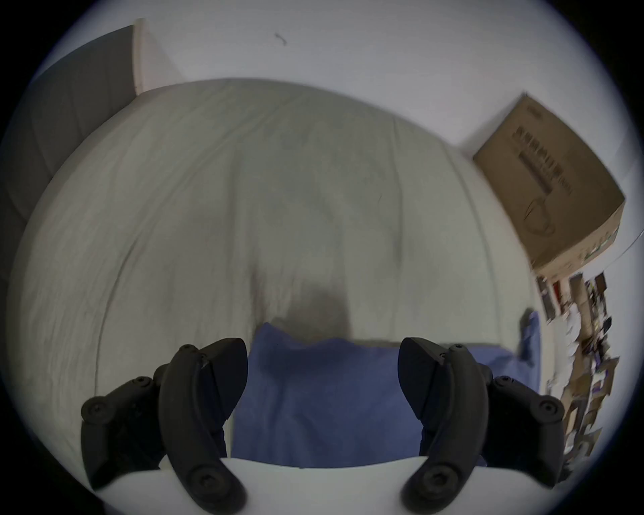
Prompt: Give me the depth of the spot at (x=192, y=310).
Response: approximately 12.3cm

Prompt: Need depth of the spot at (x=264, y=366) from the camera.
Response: approximately 12.0cm

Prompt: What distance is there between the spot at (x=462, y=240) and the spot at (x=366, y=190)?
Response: approximately 18.2cm

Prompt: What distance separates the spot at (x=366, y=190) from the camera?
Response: approximately 24.0cm

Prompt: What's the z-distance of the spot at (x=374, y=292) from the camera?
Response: approximately 17.2cm

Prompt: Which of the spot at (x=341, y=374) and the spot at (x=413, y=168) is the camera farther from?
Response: the spot at (x=413, y=168)

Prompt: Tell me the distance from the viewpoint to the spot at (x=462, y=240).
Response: approximately 25.9cm

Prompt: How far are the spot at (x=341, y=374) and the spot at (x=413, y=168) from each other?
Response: approximately 36.7cm

